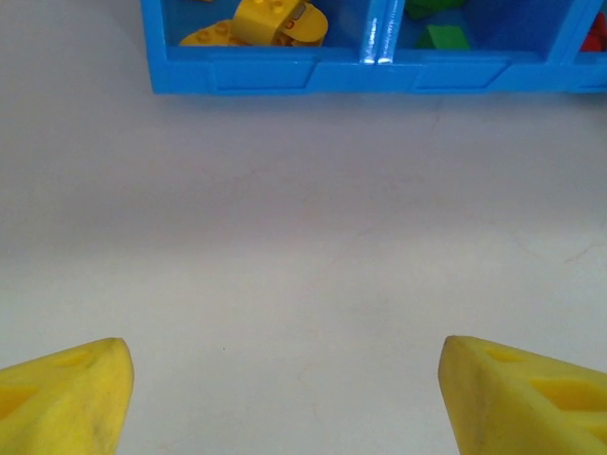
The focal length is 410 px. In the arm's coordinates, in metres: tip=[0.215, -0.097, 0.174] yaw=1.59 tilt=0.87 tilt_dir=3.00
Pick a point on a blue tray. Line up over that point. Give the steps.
Blue tray: at (526, 19)
Where the gripper would land: (236, 373)
Error right in the picture ≈ 0.221 m
Error up in the picture ≈ 0.263 m
Picture right, in the arm's axes = (cos(yaw), sin(yaw)) = (cos(1.59), sin(1.59)) = (-0.019, 1.000)
Picture up, in the arm's axes = (-sin(yaw), cos(yaw)) = (-1.000, -0.019)
Move = error right × picture right + error up × picture up = 0.221 × (-0.019, 1.000) + 0.263 × (-1.000, -0.019) = (-0.267, 0.216) m
Target = tip + move = (0.215, -0.097) + (-0.267, 0.216) = (-0.052, 0.119) m
Length of the move = √((-0.267)² + 0.216²) = 0.343 m
Lined up to begin with (within 0.02 m)? 0.343 ≥ 0.02, so no
